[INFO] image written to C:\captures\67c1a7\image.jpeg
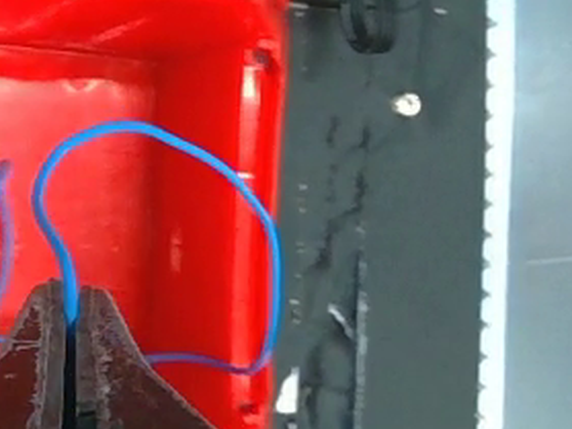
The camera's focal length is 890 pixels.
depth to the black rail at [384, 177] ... 312 millimeters.
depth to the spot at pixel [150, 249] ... 263 millimeters.
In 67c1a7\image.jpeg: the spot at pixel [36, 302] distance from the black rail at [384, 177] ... 195 millimeters.
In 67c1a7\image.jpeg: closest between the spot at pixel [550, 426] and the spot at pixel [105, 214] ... The spot at pixel [105, 214].
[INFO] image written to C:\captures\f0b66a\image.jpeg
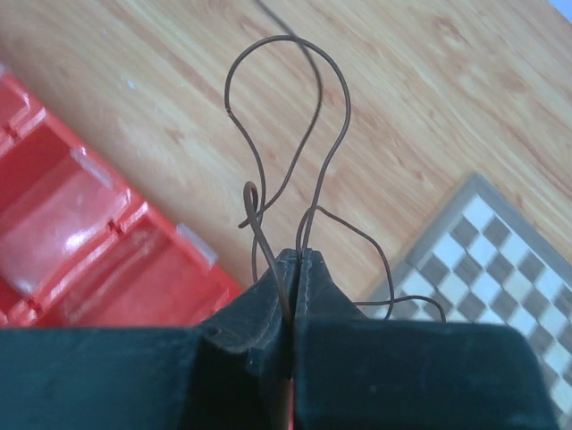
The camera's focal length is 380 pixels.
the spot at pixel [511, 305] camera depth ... 433 millimeters.
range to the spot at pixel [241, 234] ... 434 millimeters.
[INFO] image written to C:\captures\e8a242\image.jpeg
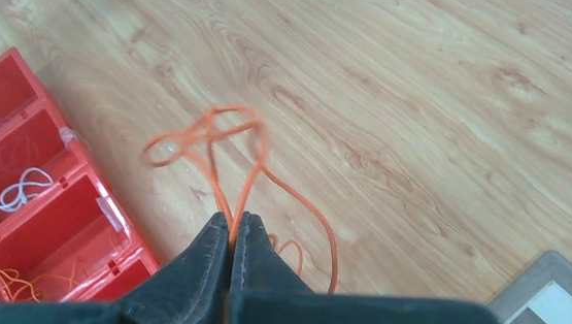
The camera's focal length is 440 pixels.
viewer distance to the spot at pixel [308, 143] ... 521 millimeters.
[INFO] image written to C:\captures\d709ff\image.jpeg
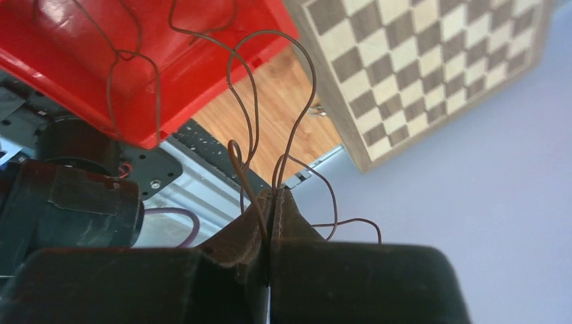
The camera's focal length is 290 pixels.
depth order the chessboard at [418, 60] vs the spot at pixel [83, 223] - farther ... The chessboard at [418, 60].
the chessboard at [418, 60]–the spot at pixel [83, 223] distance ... 342 millimeters.
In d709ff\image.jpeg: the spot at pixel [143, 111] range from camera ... 235 millimeters.
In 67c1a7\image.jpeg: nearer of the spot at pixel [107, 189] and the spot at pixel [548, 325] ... The spot at pixel [107, 189].
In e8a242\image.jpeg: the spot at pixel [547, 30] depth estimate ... 537 millimeters.
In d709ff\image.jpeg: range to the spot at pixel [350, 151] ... 392 millimeters.
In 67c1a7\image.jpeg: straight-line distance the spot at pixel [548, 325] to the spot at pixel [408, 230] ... 77 millimeters.
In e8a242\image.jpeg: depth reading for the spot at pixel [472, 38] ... 548 millimeters.
